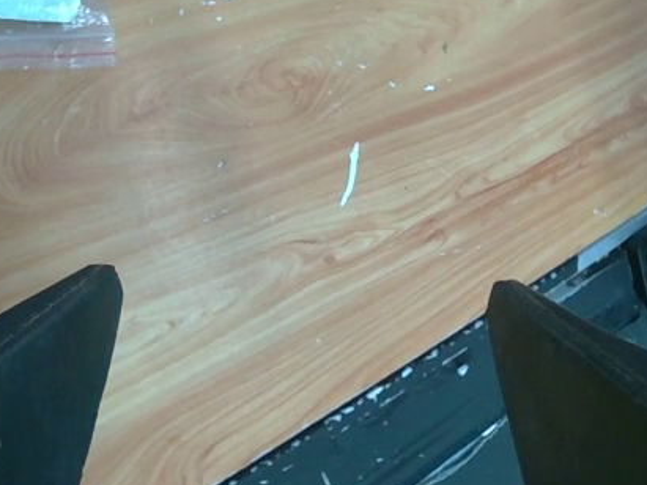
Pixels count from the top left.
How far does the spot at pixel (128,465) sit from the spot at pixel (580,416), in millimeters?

243 mm

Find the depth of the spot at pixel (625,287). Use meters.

0.486 m

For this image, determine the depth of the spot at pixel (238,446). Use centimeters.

32.7 cm

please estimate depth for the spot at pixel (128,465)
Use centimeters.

29.8 cm

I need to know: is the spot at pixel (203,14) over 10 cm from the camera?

yep

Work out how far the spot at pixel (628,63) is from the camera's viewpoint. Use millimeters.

472 mm

